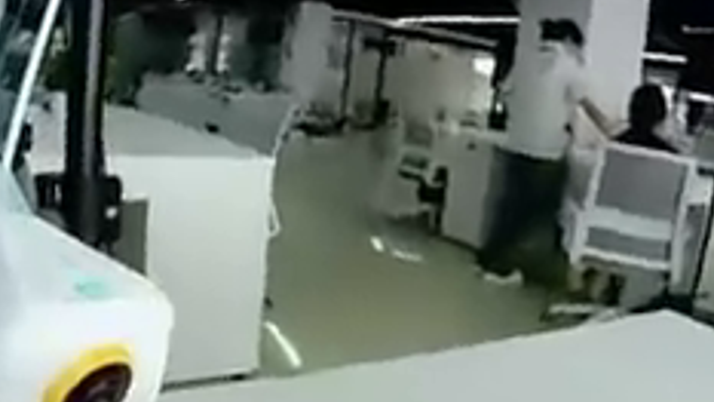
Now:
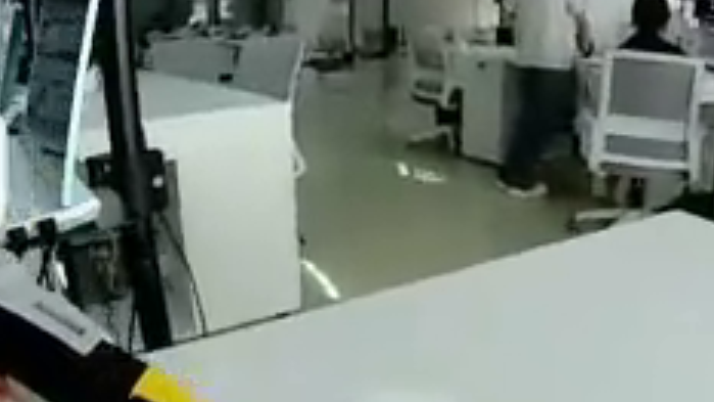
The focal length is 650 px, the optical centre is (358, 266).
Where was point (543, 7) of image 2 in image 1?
[541, 93]
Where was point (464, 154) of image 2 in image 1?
[443, 235]
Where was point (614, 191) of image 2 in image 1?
[590, 286]
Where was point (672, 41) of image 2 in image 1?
[666, 139]
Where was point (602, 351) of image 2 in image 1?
out of view
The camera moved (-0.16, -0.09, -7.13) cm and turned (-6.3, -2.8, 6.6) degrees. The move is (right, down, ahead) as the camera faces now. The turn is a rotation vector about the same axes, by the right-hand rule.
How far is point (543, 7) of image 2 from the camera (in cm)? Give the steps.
Match in image 1: (541, 93)
Lens distortion: too large to triangulate
Depth ≈ 313.9 cm
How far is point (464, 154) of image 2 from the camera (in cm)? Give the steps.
Match in image 1: (443, 235)
Lens distortion: small
With the camera's turn undone = (443, 235) rotated by (6.3, 2.8, -6.6) degrees = (468, 151)
Shift in x = 468 - 464 = 4 px, too small to triangulate
Depth ≈ 436.3 cm
